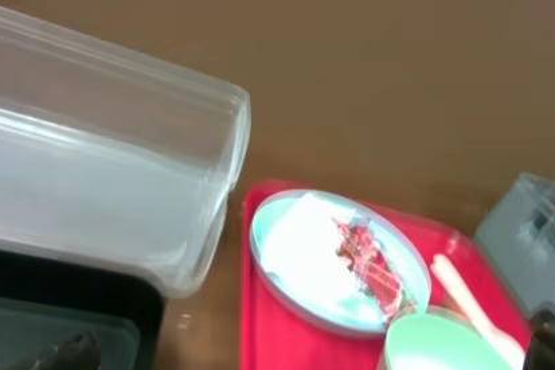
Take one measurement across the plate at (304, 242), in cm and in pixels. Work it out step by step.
True size: about 16.7 cm
Edges: (258, 207), (400, 309)
Size in pixels = sqrt((400 - 258)^2 + (309 - 207)^2) = 175 px
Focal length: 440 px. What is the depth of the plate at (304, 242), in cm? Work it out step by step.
Distance = focal length * true size / size in pixels = 440 * 16.7 / 175 = 42.0 cm
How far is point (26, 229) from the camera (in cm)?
31.3
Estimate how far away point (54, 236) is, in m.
0.319
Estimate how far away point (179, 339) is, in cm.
30.3
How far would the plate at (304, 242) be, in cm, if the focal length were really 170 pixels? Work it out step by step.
Distance = focal length * true size / size in pixels = 170 * 16.7 / 175 = 16.2 cm
